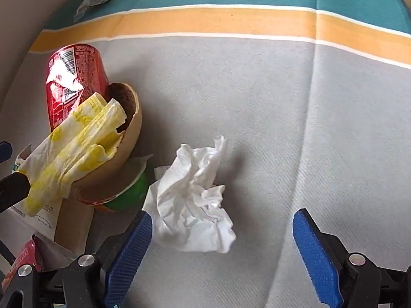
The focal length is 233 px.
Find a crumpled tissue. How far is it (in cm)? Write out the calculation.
Position in the image: (193, 209)
Edge pixels: (181, 144), (192, 252)
Size in the image = √((192 - 181)² + (252 - 144)²) = 109 px
Physical size ≈ 6.6 cm
Depth = focal length · physical size / size in the image = 233 · 6.6 / 109 = 14.1 cm
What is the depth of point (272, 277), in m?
0.141
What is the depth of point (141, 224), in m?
0.102
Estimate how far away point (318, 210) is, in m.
0.149
